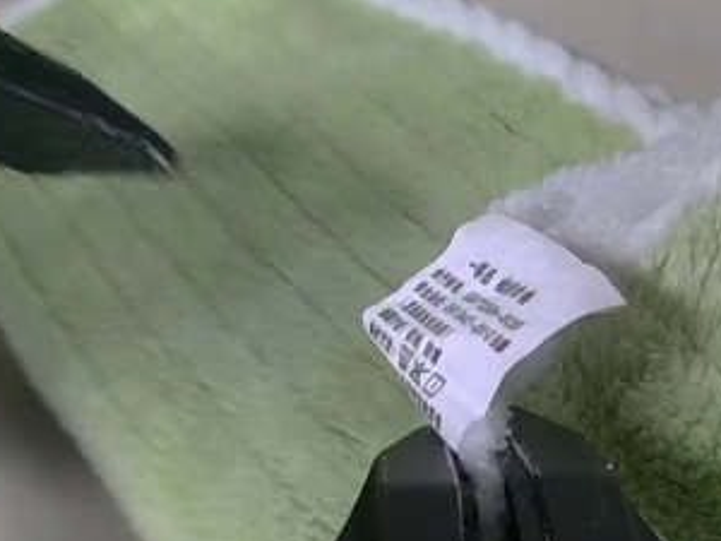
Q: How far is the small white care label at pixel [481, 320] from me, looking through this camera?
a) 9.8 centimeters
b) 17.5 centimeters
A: a) 9.8 centimeters
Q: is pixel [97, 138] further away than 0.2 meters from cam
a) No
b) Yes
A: a) No
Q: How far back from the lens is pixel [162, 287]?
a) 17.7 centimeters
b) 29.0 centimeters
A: a) 17.7 centimeters
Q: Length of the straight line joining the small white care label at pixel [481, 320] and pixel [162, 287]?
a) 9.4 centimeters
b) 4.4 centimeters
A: a) 9.4 centimeters
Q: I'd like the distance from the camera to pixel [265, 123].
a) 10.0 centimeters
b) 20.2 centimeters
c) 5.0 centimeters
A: b) 20.2 centimeters
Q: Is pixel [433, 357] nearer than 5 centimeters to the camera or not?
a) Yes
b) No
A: b) No
